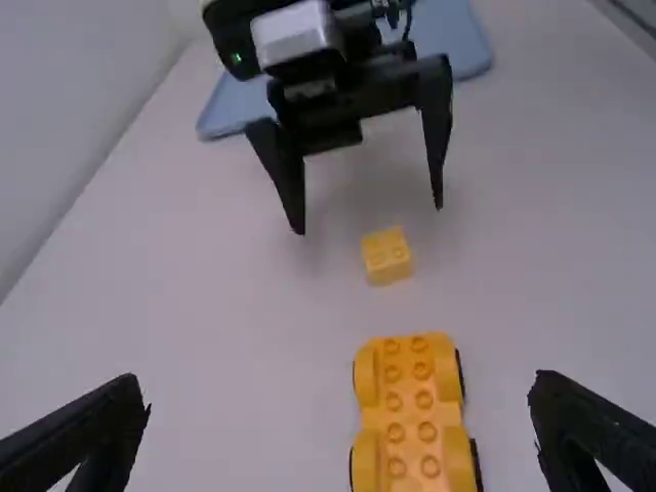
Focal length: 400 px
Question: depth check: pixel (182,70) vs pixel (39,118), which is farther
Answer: Pixel (182,70)

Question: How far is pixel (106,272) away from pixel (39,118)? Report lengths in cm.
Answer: 28cm

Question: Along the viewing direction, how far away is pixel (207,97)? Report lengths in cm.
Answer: 63cm

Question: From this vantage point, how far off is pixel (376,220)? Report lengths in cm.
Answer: 34cm

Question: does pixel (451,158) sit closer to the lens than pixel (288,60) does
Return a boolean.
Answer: False

